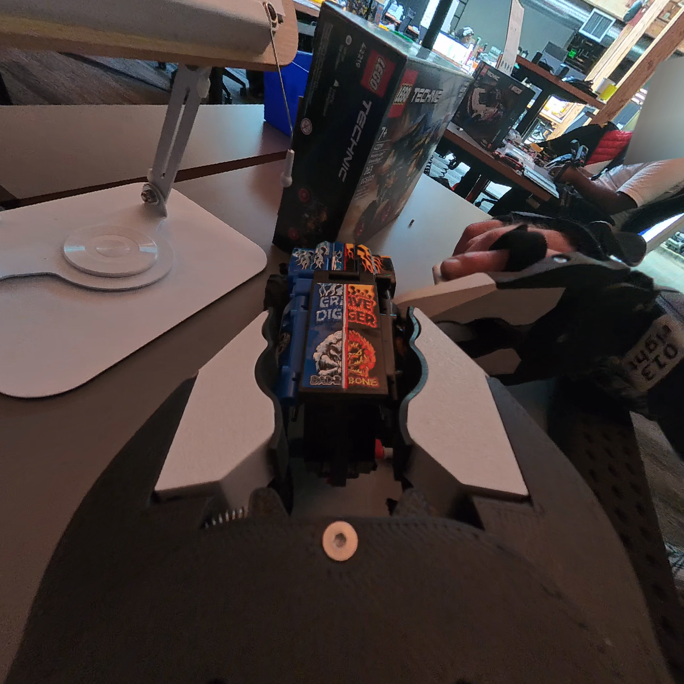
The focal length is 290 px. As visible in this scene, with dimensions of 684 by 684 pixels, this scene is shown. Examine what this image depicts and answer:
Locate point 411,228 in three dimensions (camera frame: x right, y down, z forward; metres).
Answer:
(0.117, -0.191, 0.483)

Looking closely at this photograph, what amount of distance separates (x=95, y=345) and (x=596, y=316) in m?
0.315

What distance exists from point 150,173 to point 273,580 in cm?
33.2

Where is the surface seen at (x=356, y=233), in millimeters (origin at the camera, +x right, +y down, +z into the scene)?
(17, -128, 338)

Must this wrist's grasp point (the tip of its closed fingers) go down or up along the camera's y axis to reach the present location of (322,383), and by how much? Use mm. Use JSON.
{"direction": "down", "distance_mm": 31}

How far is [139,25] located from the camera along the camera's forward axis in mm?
129

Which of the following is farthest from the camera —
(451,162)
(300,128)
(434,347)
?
(451,162)

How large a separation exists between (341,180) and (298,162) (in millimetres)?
45

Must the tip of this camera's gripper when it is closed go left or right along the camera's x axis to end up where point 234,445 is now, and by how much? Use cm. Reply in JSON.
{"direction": "left", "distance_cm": 2.6}

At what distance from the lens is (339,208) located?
0.270 metres

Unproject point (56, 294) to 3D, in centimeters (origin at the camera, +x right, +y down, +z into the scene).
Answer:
(-20.4, -3.4, 20.5)

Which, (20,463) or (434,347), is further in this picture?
(20,463)

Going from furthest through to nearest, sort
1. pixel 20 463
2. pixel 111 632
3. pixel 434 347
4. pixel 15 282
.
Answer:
1. pixel 15 282
2. pixel 20 463
3. pixel 434 347
4. pixel 111 632

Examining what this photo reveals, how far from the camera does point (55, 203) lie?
0.823 feet

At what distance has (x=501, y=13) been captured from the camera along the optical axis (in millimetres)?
4367

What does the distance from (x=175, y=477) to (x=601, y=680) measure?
0.075 meters

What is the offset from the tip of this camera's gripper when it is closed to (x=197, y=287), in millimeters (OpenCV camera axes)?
(-127, -32, 99)

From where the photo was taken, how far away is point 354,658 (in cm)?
3.8

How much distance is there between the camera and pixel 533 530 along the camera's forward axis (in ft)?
0.177

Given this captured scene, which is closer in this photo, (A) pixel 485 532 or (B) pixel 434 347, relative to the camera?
(A) pixel 485 532

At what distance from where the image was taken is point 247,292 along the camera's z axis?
0.272 m

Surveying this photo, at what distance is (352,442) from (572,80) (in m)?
3.052

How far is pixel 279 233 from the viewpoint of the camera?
1.037 ft

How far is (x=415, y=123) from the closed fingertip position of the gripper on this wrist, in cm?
24.5

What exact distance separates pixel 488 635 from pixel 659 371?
0.644ft

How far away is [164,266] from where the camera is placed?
0.807ft

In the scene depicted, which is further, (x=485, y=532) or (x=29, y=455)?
(x=29, y=455)
